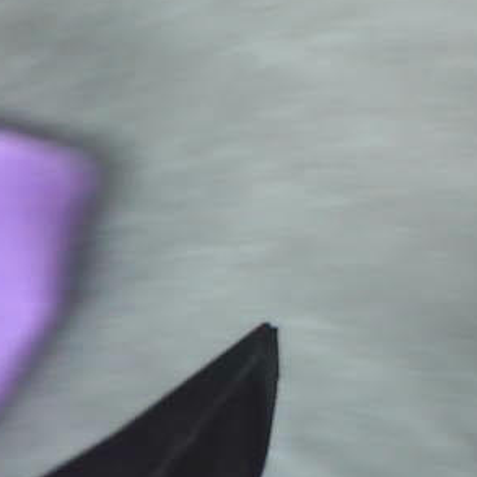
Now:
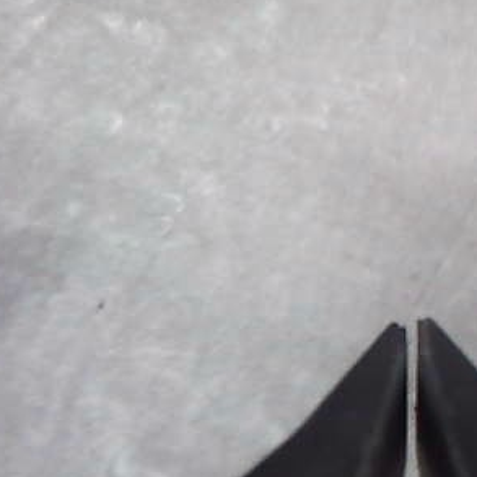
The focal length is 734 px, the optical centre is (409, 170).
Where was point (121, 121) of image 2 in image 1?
[280, 51]
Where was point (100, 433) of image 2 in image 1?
hidden
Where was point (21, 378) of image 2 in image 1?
[169, 338]
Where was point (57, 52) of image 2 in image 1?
out of view
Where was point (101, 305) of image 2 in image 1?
[255, 264]
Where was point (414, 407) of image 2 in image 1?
on the gripper
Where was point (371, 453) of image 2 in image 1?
on the gripper
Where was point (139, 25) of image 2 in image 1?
out of view
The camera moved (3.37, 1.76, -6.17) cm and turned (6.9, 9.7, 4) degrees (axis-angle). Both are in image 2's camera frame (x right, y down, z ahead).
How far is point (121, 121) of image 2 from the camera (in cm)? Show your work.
Match in image 1: (280, 51)
Lens distortion: small
Without the rotation = (280, 51) rotated by (-6.9, -9.7, -4) degrees = (144, 151)
Shift in y = 151 - 121 = 30 px
Pixels from centre = 151 - 170 = -19 px
Depth = (focal length * move down - pixels from centre * move ahead) / shift = (734 * 1.76 - (-19) * (-6.17)) / 30 = (1291.84 - 117.23) / 30 = 1174.61 / 30 = 39.2 cm
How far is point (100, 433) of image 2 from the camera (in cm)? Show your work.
Match in image 1: hidden, so can't triangulate
Depth: about 31.4 cm
